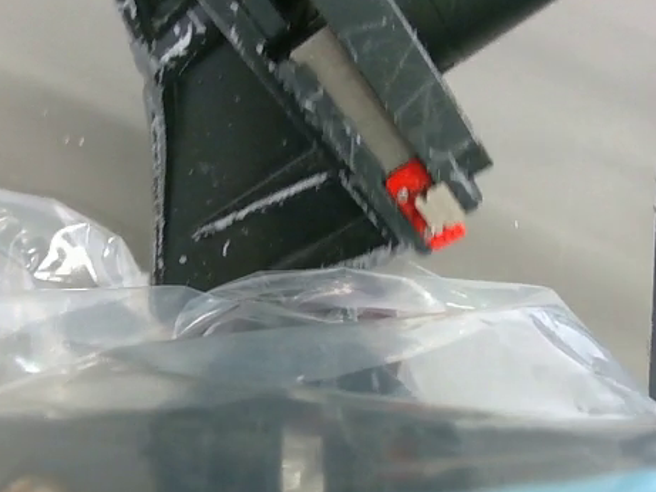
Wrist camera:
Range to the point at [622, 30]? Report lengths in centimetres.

About 31.7 cm.

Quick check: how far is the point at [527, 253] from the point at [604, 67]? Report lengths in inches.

My estimate is 5.3 in.

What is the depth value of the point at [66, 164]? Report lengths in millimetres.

Close to 197 mm.

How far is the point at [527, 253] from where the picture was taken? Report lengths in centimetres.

It's roughly 23.4 cm from the lens.

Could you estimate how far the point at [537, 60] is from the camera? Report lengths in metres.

Roughly 0.287 m.

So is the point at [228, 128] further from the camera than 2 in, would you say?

yep

